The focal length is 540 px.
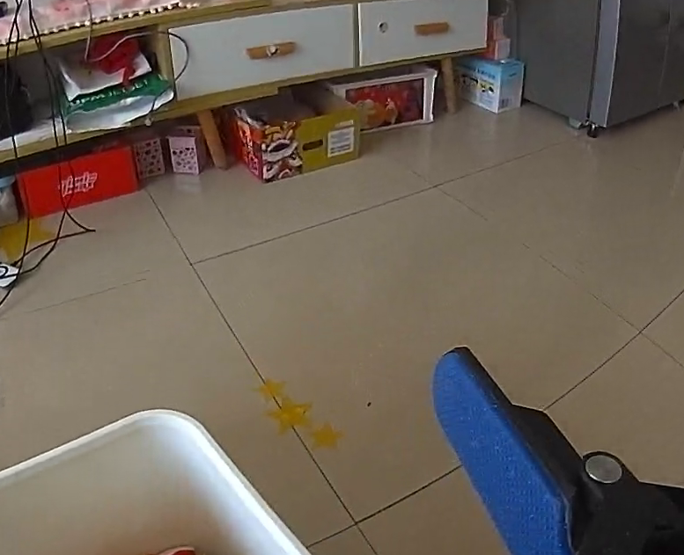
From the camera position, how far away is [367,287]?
3.113 ft

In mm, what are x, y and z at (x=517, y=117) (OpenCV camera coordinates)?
(562, -470, 1581)

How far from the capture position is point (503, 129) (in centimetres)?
151.1

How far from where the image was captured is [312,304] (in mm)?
906

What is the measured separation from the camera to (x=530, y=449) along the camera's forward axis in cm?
8.4

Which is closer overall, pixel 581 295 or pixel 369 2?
pixel 581 295

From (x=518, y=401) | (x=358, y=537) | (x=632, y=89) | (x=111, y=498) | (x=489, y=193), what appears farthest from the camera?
(x=632, y=89)

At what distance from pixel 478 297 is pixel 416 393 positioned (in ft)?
0.80

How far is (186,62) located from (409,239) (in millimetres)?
599

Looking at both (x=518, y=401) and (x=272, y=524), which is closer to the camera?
(x=272, y=524)

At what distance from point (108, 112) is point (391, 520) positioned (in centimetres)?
92.2

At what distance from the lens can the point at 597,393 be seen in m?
0.75

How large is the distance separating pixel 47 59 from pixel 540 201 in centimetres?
115.1

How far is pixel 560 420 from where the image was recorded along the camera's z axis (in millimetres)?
711

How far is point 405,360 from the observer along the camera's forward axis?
809 mm

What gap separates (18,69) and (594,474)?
1.24 meters

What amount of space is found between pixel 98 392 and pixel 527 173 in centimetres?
108.3

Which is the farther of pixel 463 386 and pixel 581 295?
pixel 581 295

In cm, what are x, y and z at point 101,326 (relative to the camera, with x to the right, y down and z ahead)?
(-39.3, 8.9, 84.0)

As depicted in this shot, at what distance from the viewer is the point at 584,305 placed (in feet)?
2.96

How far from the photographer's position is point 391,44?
1315 millimetres

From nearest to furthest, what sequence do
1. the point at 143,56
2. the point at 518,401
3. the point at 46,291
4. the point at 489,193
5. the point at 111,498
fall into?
1. the point at 111,498
2. the point at 518,401
3. the point at 46,291
4. the point at 143,56
5. the point at 489,193

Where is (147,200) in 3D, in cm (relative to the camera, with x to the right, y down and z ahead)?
(-43.8, -17.1, 116.6)
